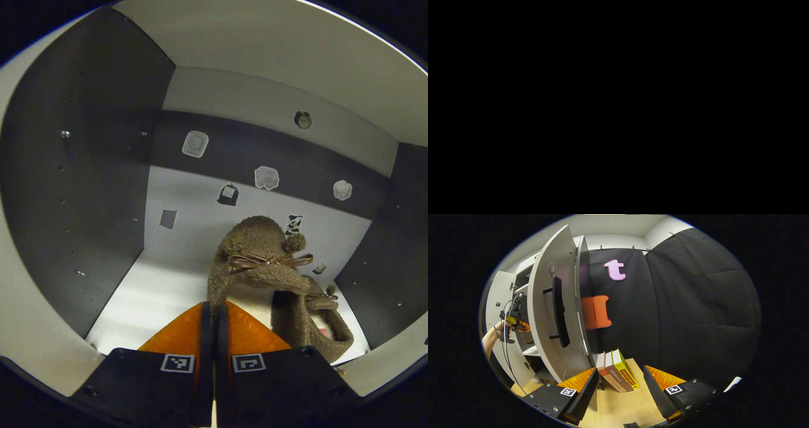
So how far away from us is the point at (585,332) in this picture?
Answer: Around 0.364 m
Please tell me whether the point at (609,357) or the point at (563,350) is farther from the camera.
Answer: The point at (609,357)
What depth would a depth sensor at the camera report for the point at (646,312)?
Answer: Around 0.848 m
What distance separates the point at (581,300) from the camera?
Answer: Around 0.353 m
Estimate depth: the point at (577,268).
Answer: Around 0.321 m
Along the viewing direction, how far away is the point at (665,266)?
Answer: Around 0.688 m
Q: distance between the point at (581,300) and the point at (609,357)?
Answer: Around 0.347 m
